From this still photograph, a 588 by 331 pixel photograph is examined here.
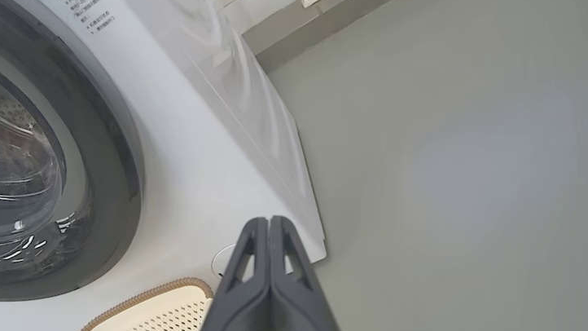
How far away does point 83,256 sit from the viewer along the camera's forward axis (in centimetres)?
46.9

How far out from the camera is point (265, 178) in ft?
1.596

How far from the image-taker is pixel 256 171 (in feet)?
1.560

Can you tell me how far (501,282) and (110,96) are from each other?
469 mm

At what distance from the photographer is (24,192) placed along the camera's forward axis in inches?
18.76

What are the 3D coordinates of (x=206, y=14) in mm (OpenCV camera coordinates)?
(-127, -219, 570)

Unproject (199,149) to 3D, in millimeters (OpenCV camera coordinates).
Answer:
(-107, -18, 444)

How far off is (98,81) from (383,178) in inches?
18.65

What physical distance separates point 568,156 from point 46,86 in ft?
2.021

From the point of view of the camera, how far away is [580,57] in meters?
0.651

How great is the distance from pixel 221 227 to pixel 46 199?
21.8 centimetres

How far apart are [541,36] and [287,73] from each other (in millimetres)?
610

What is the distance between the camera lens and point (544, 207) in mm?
517

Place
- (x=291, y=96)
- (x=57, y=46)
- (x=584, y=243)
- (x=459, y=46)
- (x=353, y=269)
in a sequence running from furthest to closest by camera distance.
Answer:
1. (x=291, y=96)
2. (x=459, y=46)
3. (x=353, y=269)
4. (x=584, y=243)
5. (x=57, y=46)

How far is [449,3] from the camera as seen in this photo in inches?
37.96

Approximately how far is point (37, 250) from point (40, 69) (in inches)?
10.15

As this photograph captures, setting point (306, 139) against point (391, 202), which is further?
point (306, 139)

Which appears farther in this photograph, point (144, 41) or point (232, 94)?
point (232, 94)

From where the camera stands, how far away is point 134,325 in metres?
0.591

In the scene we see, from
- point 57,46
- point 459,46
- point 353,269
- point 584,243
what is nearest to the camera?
point 57,46

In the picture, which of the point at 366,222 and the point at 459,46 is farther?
the point at 459,46

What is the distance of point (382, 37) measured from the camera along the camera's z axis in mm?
1018

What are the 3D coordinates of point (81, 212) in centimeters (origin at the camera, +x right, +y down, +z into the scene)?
(-24.3, 5.4, 43.8)
